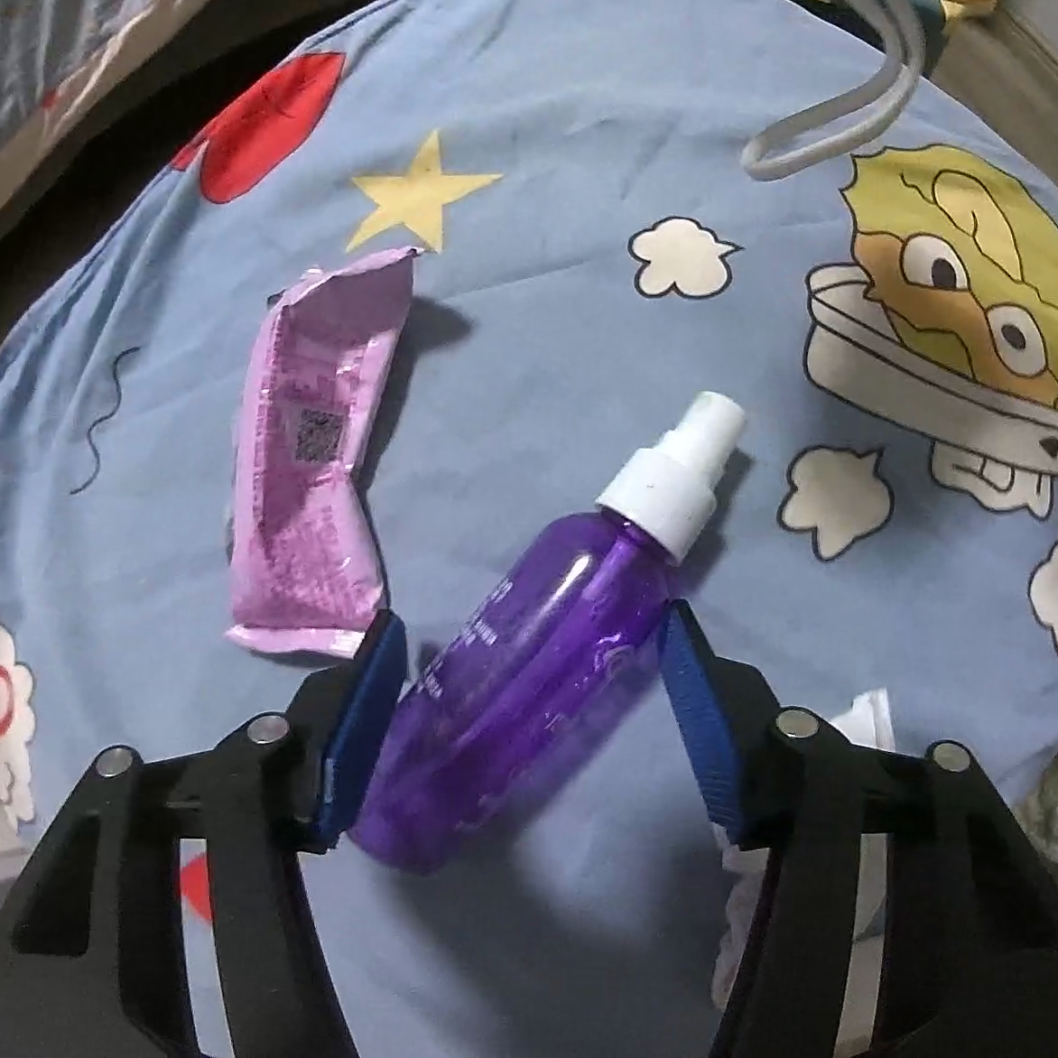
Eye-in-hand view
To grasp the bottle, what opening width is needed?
3.1 cm

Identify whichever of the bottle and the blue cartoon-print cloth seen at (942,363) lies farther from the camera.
the blue cartoon-print cloth

